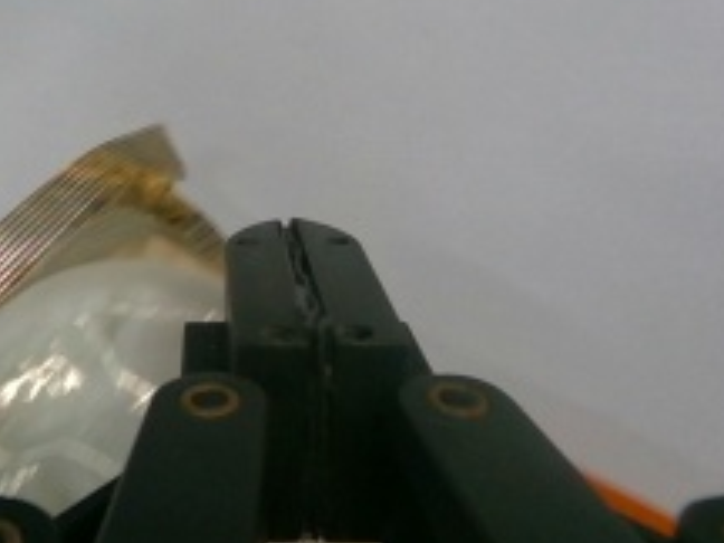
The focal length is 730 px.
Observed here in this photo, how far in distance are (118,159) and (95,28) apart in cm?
4.1

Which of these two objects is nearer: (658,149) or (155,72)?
(155,72)

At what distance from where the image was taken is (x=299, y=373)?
3.11 inches

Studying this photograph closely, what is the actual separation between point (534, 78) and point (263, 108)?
0.233ft

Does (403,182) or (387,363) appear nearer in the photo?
(387,363)

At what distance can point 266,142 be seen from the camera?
0.568 feet

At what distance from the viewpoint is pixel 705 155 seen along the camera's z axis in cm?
19.8

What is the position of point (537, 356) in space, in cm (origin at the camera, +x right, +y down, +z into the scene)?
(3.7, 1.8, 16.8)

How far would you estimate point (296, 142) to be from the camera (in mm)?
175

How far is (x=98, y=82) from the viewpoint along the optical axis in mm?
169

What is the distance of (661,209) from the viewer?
0.189 meters

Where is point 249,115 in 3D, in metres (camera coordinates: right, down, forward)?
(-0.027, -0.038, 0.175)

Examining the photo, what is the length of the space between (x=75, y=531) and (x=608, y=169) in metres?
0.162

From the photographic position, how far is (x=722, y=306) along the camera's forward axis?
0.182 m

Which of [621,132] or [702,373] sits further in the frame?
[621,132]

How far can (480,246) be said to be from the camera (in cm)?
17.5

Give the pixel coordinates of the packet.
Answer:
(1,393)
